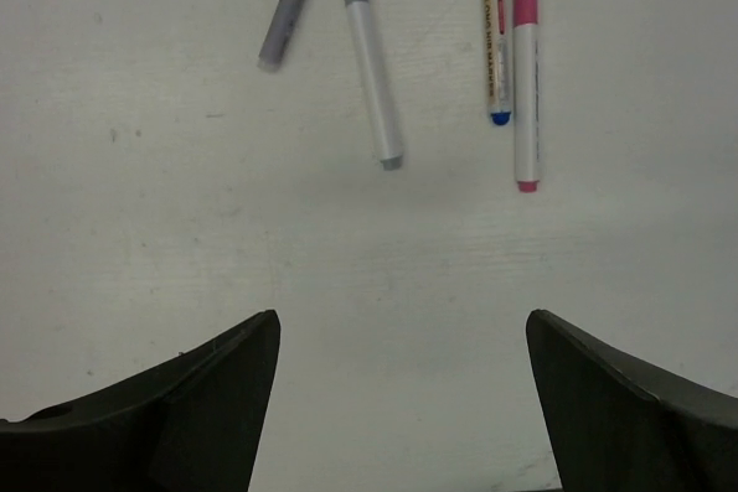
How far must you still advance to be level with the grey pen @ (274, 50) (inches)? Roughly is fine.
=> Around 7 in
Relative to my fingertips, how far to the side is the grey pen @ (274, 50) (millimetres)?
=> Left by 73 mm
